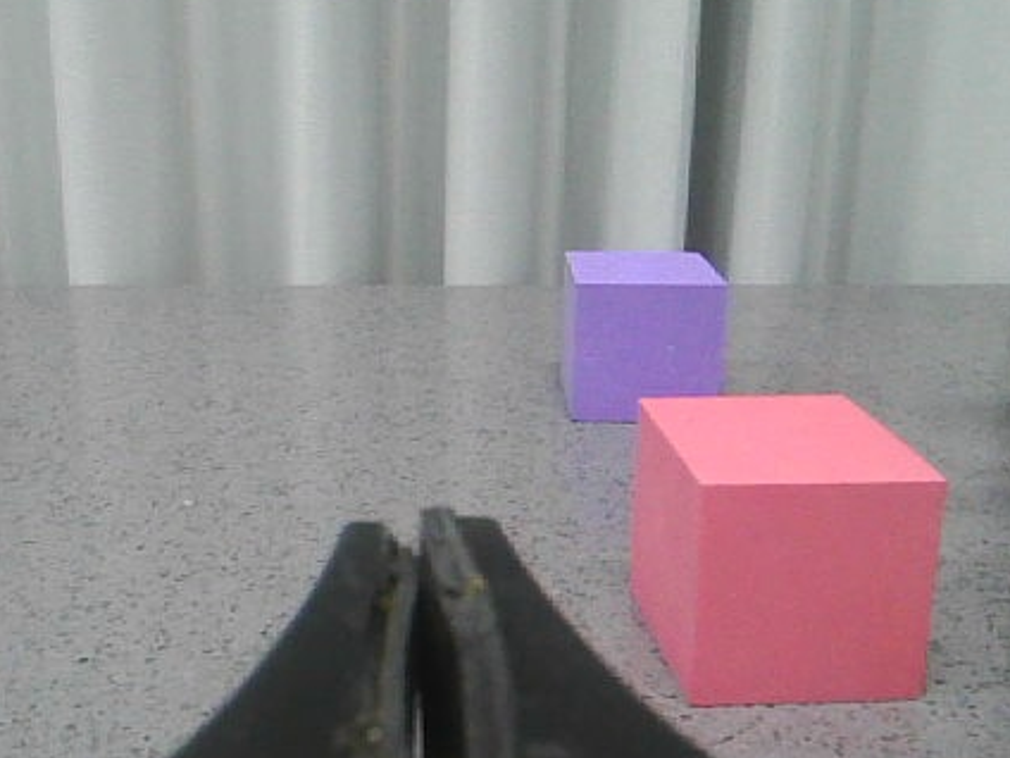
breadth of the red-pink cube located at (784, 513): 3.3in
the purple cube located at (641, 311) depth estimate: 18.7in
